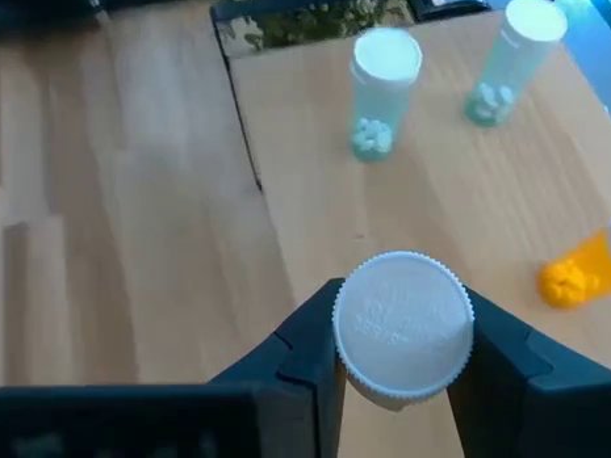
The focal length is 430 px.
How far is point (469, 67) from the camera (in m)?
0.242
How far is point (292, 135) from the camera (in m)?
0.217
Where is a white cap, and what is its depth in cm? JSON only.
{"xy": [404, 320], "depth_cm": 7.8}
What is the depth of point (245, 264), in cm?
34.0
